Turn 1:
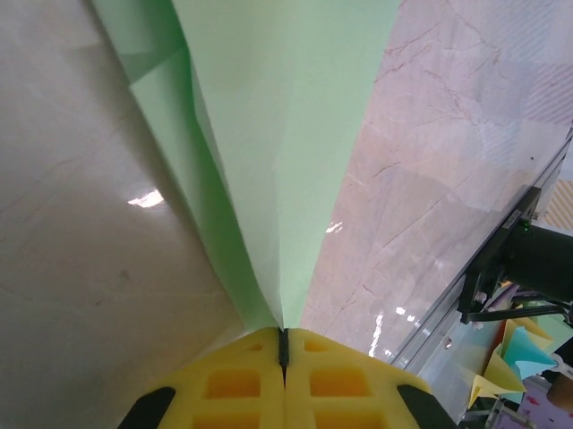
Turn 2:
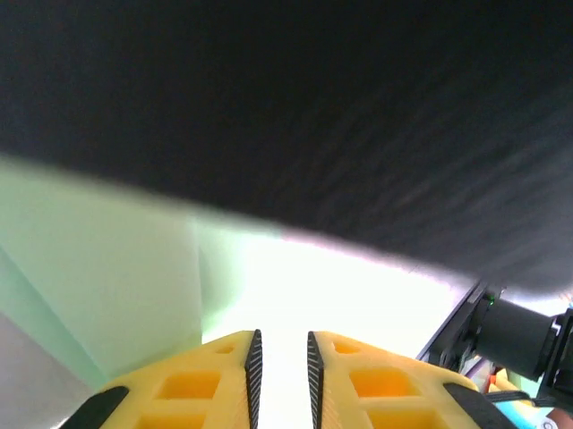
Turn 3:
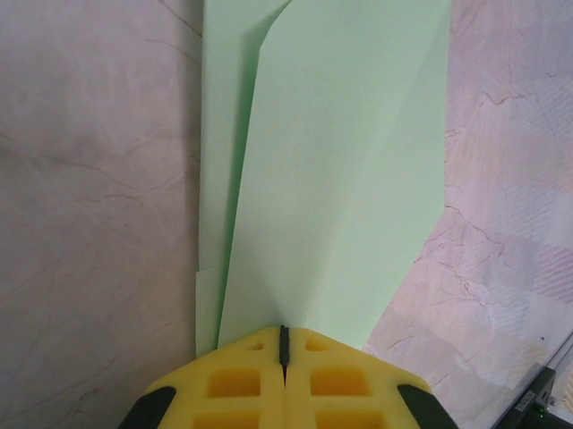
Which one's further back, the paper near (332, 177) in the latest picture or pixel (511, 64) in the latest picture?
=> pixel (511, 64) in the latest picture
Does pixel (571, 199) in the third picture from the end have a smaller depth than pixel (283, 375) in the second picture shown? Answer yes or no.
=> No
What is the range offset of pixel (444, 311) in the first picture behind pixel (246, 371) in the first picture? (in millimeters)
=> 217
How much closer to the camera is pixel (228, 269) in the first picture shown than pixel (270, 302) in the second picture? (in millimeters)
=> 32
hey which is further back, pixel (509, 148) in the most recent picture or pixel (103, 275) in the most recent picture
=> pixel (509, 148) in the most recent picture
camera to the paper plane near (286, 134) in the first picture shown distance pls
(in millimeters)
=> 87
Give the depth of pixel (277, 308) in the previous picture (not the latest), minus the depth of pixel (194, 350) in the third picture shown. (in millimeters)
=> 44
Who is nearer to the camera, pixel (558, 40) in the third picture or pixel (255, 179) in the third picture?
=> pixel (255, 179) in the third picture
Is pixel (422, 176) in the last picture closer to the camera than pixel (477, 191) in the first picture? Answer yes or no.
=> Yes
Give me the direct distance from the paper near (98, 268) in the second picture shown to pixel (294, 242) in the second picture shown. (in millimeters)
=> 63
